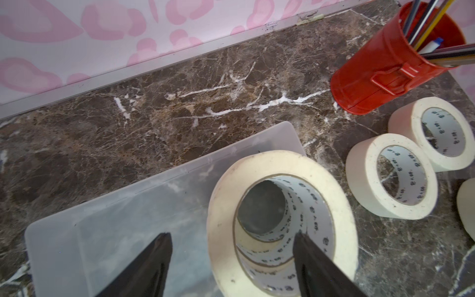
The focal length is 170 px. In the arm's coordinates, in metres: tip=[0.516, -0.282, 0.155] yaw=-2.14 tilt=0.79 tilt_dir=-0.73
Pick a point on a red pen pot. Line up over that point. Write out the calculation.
Red pen pot: at (386, 69)
Going straight down, the gripper lands at: (228, 235)
Offset right in the picture: about 0.205 m
Offset up in the picture: about 0.173 m
Picture right, in the arm's axes = (cos(yaw), sin(yaw)) = (cos(-2.14), sin(-2.14)) = (-0.539, -0.842)
Picture up, in the arm's axes = (-sin(yaw), cos(yaw)) = (0.842, -0.539)
Move = offset right * picture right + offset up * picture up = 0.205 * (-0.539, -0.842) + 0.173 * (0.842, -0.539) = (0.035, -0.266) m
New position = tip + move = (0.516, -0.282) + (0.035, -0.266) = (0.551, -0.548) m
Length of the move = sqrt(0.035^2 + (-0.266)^2) = 0.268 m
Lined up to begin with (within 0.02 m)? 0.268 >= 0.02, so no
